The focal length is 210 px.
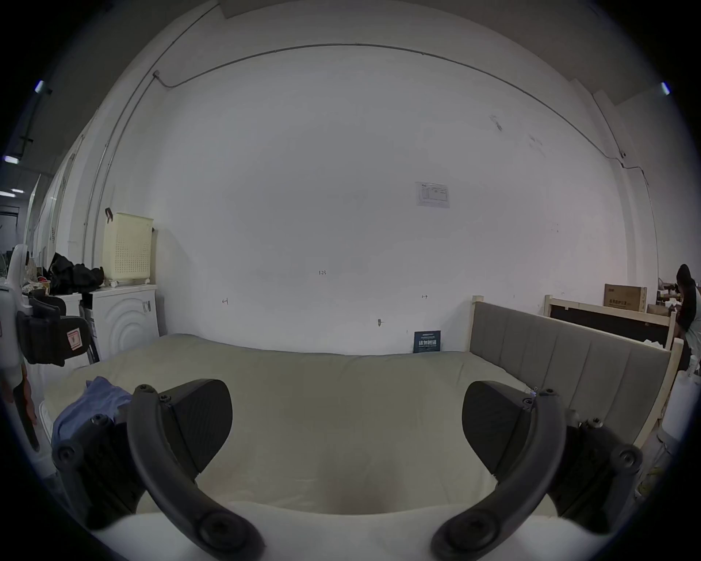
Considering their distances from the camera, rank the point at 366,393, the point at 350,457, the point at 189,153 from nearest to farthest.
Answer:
the point at 350,457, the point at 366,393, the point at 189,153

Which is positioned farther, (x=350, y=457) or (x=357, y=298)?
(x=357, y=298)

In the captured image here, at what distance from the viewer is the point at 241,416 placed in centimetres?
50.2

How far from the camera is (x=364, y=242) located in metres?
1.17

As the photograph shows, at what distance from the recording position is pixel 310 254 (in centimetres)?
116.4

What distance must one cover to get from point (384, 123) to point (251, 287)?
1.39 meters

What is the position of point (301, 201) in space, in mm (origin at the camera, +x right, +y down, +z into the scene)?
(-289, -468, 1150)

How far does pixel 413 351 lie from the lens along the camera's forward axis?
1197mm

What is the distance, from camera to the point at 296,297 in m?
1.17

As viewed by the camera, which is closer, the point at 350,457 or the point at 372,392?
the point at 350,457

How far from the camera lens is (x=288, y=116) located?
1.11m

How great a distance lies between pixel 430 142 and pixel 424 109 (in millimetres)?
335

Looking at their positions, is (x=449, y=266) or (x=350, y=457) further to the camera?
(x=449, y=266)

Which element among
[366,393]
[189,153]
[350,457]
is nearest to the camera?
[350,457]

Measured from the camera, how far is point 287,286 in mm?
1168

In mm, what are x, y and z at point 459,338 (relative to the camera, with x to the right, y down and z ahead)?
(707, 376, 1200)

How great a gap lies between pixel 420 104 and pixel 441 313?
1528 mm

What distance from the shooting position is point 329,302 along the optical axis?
117.5cm

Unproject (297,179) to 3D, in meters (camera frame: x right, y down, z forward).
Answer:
(-0.327, -0.617, 1.141)

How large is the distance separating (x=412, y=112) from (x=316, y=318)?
157.0 centimetres

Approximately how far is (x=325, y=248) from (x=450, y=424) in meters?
1.02

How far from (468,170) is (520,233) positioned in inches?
24.22

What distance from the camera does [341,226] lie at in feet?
3.81
